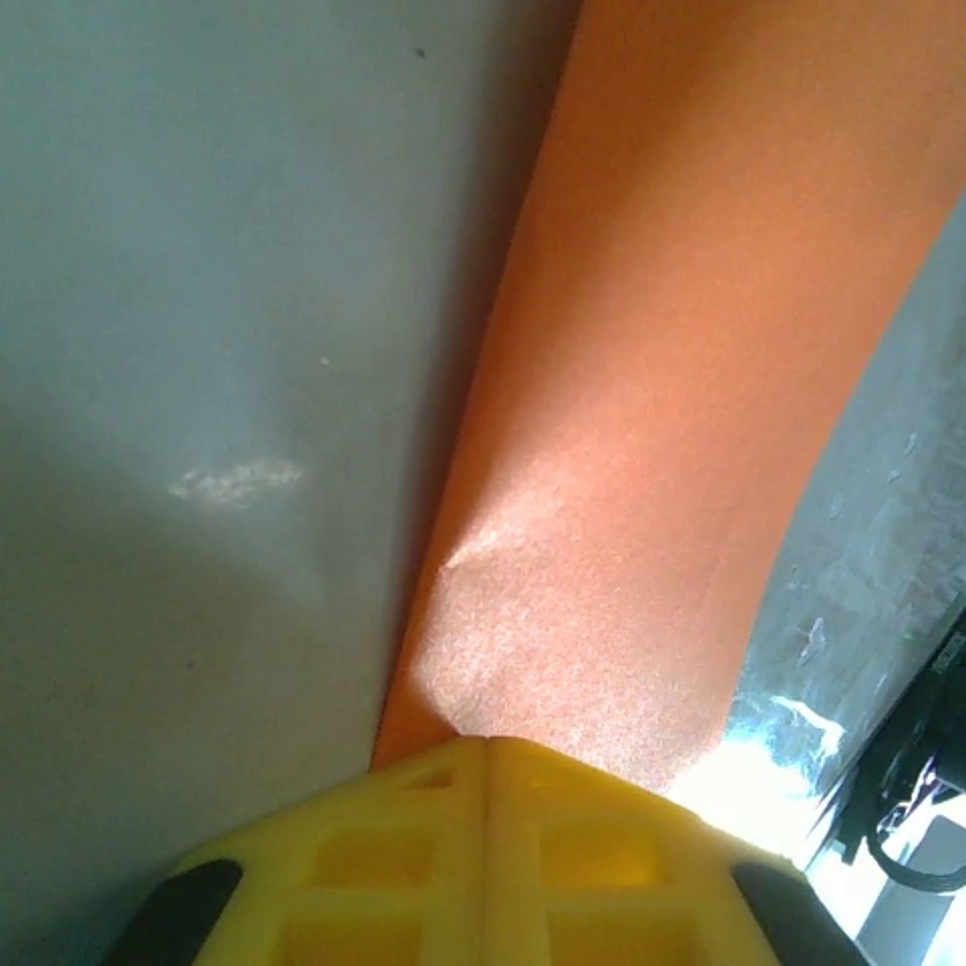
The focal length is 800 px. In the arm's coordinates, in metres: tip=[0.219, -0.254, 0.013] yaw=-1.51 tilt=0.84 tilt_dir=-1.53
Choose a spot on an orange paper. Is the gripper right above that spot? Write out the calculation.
Orange paper: pixel (757, 162)
Spot straight below the gripper: (471, 769)
Gap right in the picture ≈ 0.047 m
Gap up in the picture ≈ 0.065 m
Picture right, in the arm's axes = (cos(yaw), sin(yaw)) = (cos(-1.51), sin(-1.51)) = (0.061, -0.998)
Picture up, in the arm's axes = (-sin(yaw), cos(yaw)) = (0.998, 0.061)
Move = gap right × picture right + gap up × picture up = 0.047 × (0.061, -0.998) + 0.065 × (0.998, 0.061) = (0.068, -0.043) m
Target = tip + move = (0.219, -0.254) + (0.068, -0.043) = (0.287, -0.297) m
Distance to move = √(0.068² + (-0.043)²) = 0.080 m
Lined up (within 0.02 m)? 0.080 ≥ 0.02, so no
